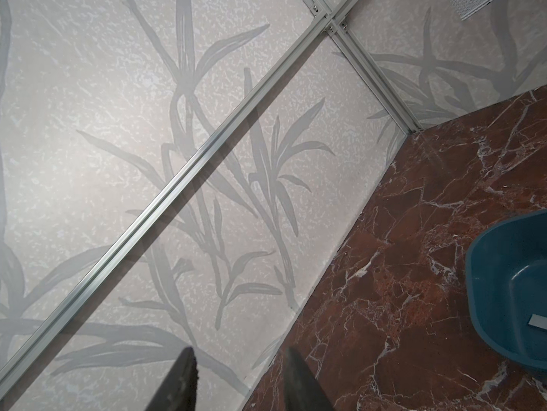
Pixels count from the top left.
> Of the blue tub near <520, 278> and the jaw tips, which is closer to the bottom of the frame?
The jaw tips are closer to the bottom edge than the blue tub near <520, 278>.
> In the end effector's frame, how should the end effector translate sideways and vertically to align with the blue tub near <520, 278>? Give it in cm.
The sideways and vertical offset from the gripper's axis to the blue tub near <520, 278> is 34.0 cm to the right and 11.6 cm down.
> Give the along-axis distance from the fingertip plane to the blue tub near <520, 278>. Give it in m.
It's 0.177 m.
